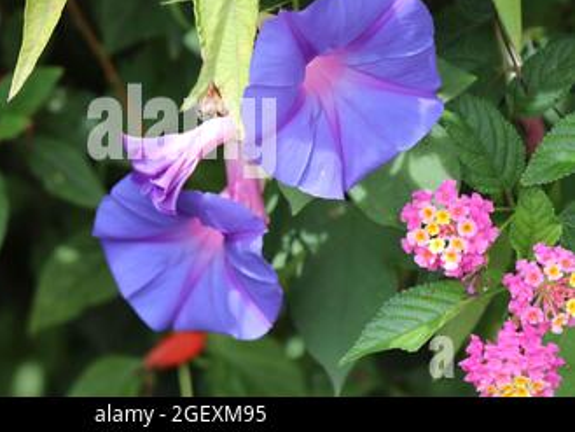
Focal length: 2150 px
### Judging by the image, how wide do you think the pink lantana floret at [448, 229] is (mm)?
Just about 30 millimeters.

### I need the actual distance from the purple morning glory flower at [341, 86] to the green leaf at [339, 282], not the on-screen one. Report lengths in mm.
~100 millimeters

